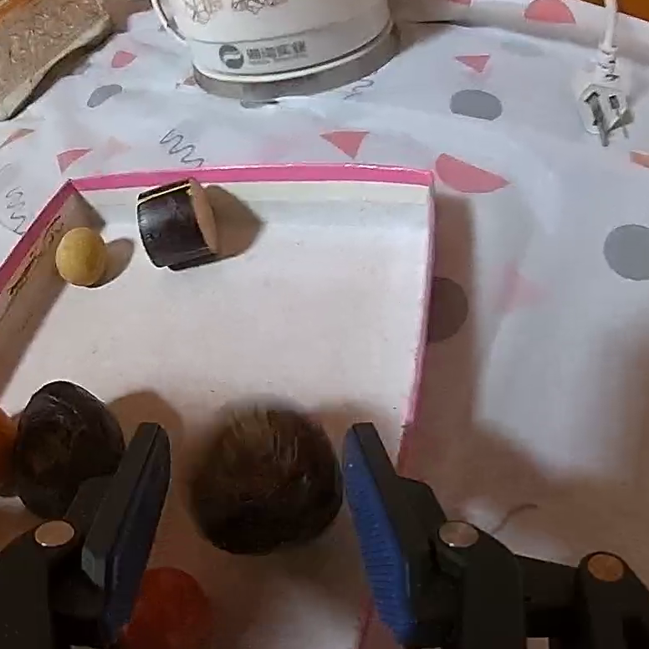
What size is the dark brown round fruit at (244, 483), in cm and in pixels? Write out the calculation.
Actual size ~ 3.5 cm
Opposite edges: (191, 499), (336, 458)
Size in the image = sqrt((336 - 191)**2 + (499 - 458)**2) = 151 px
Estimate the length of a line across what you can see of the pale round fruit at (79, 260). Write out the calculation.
Actual size ~ 2.6 cm
Opposite edges: (77, 284), (84, 228)
Size in the image = sqrt((84 - 77)**2 + (284 - 228)**2) = 56 px
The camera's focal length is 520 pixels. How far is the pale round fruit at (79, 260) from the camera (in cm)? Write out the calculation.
Depth = focal length * actual size / size in the image = 520 * 2.6 / 56 = 24.1 cm
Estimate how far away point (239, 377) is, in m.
0.18
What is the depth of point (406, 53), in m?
0.31
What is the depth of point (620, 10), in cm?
24.9
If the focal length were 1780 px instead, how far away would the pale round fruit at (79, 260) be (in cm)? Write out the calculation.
Depth = focal length * actual size / size in the image = 1780 * 2.6 / 56 = 82.6 cm
